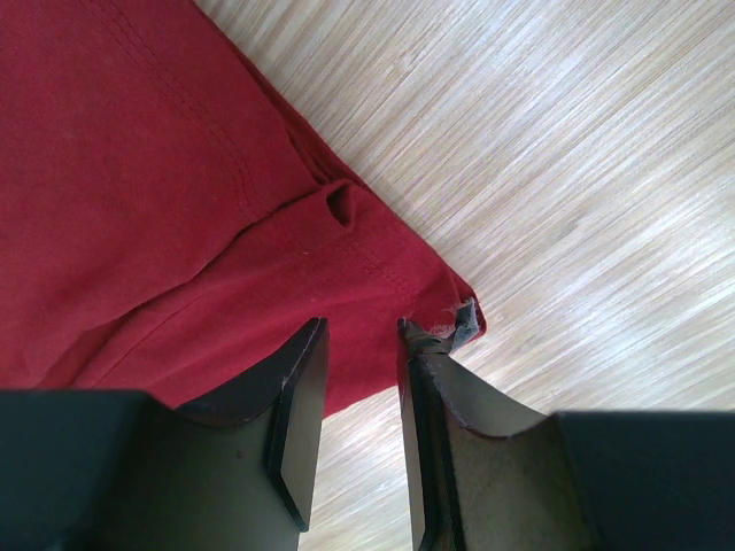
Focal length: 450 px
[INFO] left or right the shirt at column 139, row 207: left
[INFO] depth reading for the shirt at column 139, row 207 (centimetres): 16.5
